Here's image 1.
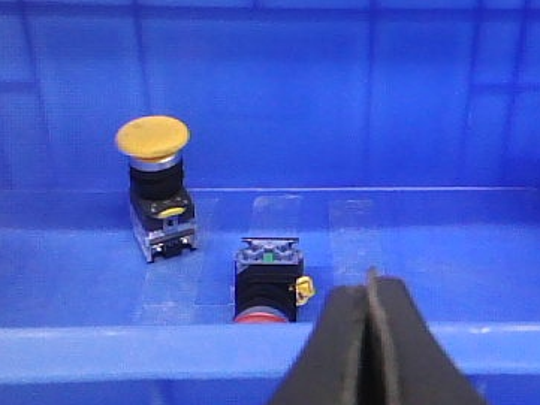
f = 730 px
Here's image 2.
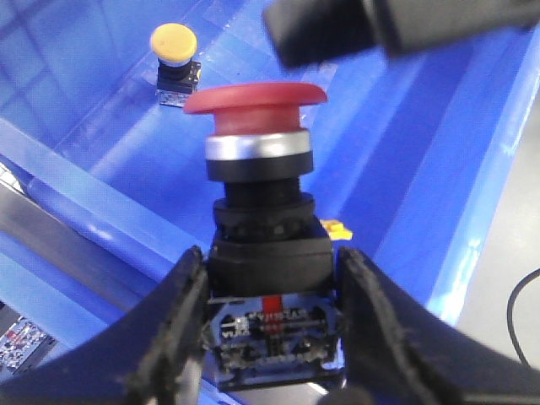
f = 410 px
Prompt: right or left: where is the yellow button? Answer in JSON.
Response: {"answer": "left"}

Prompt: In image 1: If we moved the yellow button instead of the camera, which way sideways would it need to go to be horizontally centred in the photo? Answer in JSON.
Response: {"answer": "right"}

